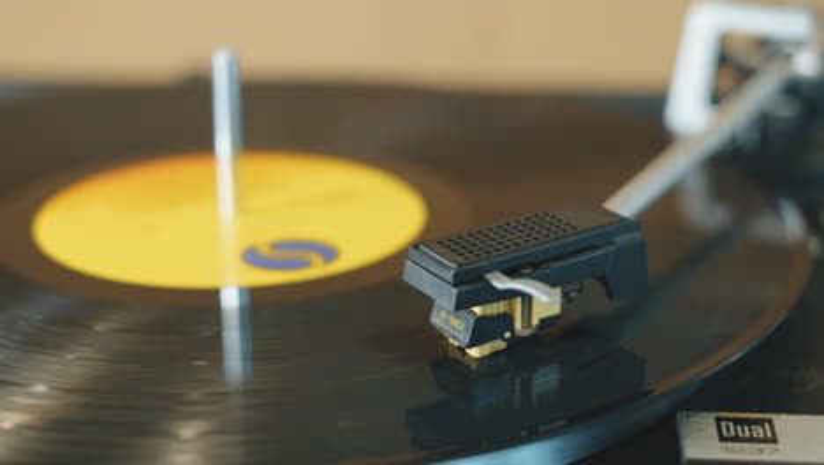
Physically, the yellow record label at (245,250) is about 10.0 centimeters in length.
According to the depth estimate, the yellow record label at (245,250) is 45.4 centimeters from the camera.
